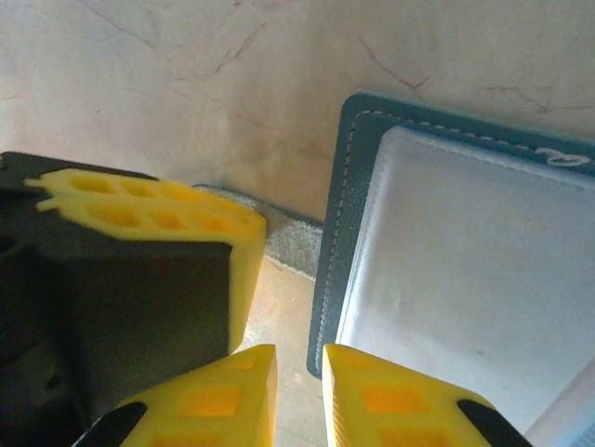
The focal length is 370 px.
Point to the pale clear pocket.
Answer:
(465, 279)

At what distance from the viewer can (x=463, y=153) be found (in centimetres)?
6.9

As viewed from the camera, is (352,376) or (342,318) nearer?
(352,376)

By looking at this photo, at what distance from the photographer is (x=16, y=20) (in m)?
0.15

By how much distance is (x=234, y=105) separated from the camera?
107 mm

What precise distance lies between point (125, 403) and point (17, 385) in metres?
0.02

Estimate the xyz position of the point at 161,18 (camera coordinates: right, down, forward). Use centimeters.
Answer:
(-3.9, -6.1, 10.7)

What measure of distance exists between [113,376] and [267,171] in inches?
2.64

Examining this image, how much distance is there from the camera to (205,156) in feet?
0.41

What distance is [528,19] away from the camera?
0.203ft

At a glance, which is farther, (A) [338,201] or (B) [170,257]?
(A) [338,201]

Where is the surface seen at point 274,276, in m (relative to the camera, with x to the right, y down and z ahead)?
(-0.007, 0.019, 0.134)

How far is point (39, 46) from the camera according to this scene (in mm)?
149

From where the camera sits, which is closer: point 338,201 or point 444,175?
point 444,175

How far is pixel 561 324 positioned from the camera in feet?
0.24

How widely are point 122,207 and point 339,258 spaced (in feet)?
0.19

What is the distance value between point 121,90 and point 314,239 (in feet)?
0.30

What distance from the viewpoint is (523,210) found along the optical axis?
67mm
